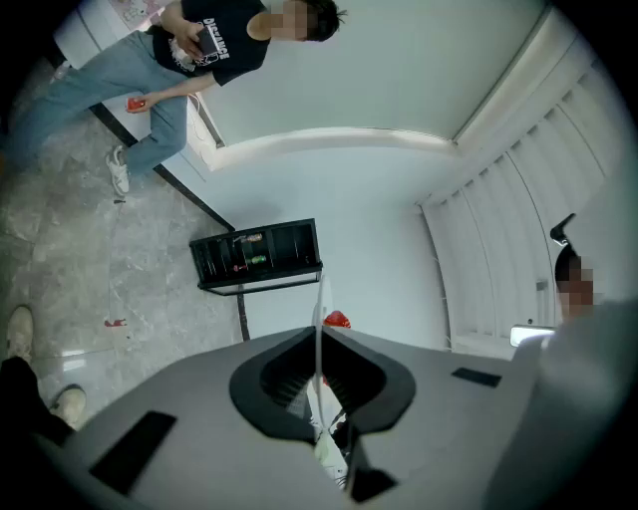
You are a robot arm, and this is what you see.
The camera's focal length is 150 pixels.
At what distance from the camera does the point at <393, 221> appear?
Approx. 6.4 ft.
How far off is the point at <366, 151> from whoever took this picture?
Approx. 3.4 ft.
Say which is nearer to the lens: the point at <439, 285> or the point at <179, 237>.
The point at <179, 237>.
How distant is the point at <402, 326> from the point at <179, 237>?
Approx. 8.4 ft.
